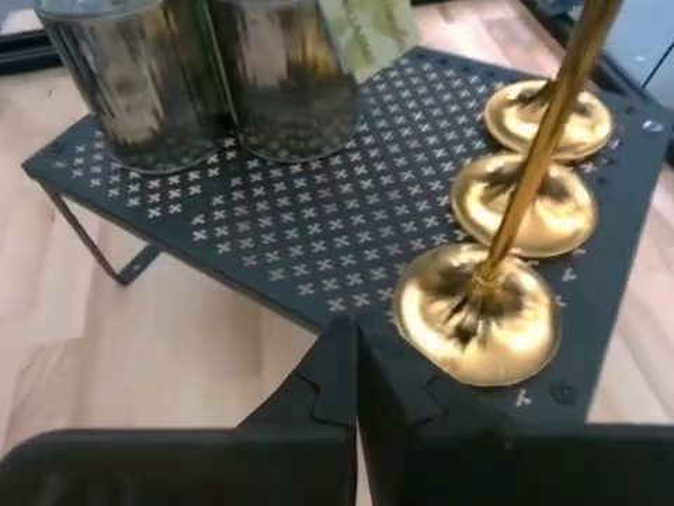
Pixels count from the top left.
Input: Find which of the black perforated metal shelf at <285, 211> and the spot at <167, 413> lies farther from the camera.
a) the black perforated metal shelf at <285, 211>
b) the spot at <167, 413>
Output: b)
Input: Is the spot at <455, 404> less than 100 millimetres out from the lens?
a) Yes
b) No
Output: a)
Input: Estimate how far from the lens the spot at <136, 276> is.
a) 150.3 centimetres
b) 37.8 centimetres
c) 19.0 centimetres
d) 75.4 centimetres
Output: b)
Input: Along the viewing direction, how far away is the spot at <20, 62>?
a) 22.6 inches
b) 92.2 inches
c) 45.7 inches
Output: a)
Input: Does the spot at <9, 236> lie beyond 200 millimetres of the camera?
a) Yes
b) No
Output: a)
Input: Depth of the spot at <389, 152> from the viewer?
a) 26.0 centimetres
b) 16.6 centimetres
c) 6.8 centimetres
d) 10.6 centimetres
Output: a)
